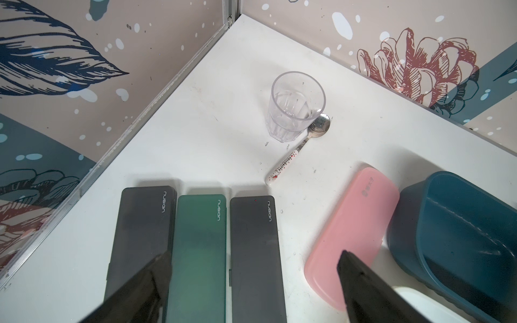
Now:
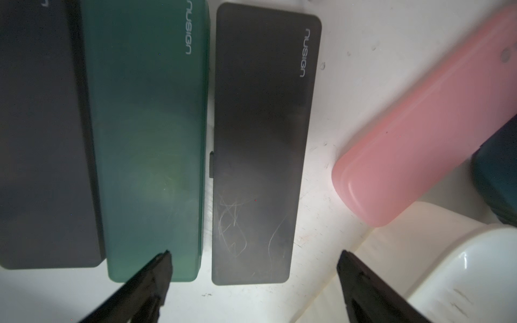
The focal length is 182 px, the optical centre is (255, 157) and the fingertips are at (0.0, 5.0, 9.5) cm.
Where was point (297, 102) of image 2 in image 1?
[271, 233]
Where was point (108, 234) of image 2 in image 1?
out of view
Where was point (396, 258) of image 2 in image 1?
out of view
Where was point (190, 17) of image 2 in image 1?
[219, 205]
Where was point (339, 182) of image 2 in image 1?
[308, 278]
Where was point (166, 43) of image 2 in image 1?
[209, 217]
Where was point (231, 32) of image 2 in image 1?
[236, 208]
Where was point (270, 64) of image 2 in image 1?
[254, 218]
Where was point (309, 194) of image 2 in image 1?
[293, 293]
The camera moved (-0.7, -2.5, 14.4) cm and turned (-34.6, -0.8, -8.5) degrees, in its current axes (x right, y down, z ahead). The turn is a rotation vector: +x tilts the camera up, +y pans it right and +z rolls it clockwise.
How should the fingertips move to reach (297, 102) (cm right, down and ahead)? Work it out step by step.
Match in image 1: (271, 233)
Lens distortion: small
Without the rotation = (271, 233) rotated by (34.6, 0.8, 8.5) degrees = (270, 121)
Disparity in x = 270 - 297 = -27 px
Pixels from centre = 270 - 255 = 15 px
Depth = (focal length × move right - pixels from centre × move ahead) / disparity = (182 × (-0.7) - 15 × 14.4) / (-27) = (-127.4 - 216) / (-27) = -343.4 / (-27) = 12.7 cm
Right of the camera ≈ 3.0 cm
Down from the camera ≈ -3.6 cm
Offset = (right, down, depth) - fingertips = (3.0, -3.6, 12.7) - (0.0, 5.0, 9.5) = (3.0, -8.6, 3.2) cm
Between the fingers? no
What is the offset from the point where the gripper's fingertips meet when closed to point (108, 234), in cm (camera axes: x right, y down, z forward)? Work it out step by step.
Match in image 1: out of view, so can't triangulate
Depth ≈ 13.1 cm
Right of the camera ≈ -10.6 cm
Down from the camera ≈ 5.2 cm
Offset = (right, down, depth) - fingertips = (-10.6, 5.2, 13.1) - (0.0, 5.0, 9.5) = (-10.6, 0.2, 3.6) cm
Between the fingers? no
